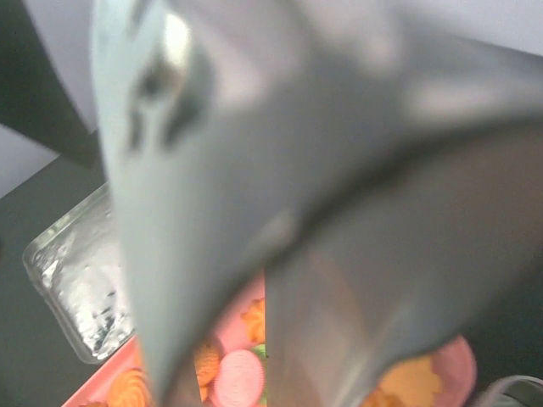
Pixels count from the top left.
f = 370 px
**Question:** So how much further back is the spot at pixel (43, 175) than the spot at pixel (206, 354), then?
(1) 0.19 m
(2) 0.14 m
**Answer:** 1

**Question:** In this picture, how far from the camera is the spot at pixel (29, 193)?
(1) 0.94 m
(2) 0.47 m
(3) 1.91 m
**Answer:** 2

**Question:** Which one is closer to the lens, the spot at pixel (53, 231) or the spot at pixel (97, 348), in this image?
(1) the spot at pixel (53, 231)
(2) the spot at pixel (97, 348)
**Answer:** 2

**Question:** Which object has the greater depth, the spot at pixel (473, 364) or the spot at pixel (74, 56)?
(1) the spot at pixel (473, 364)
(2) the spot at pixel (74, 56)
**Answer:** 2

